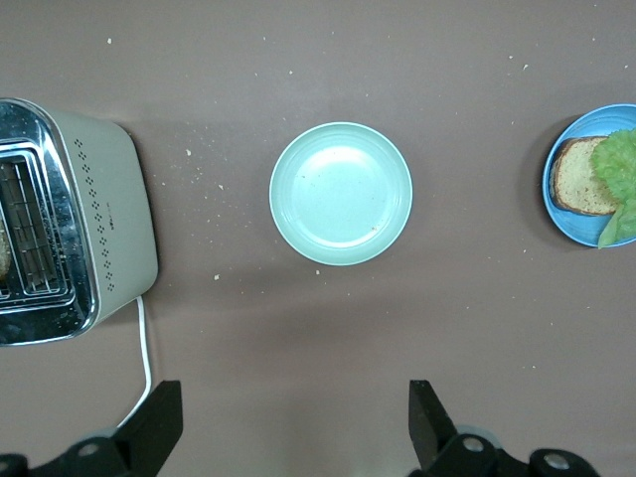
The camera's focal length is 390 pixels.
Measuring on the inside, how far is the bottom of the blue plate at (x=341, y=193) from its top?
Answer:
About 0.7 inches.
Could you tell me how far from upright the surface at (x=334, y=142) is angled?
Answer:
About 70 deg.
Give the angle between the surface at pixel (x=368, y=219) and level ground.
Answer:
About 3 deg.
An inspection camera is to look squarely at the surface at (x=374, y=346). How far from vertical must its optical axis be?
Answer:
About 0 deg.
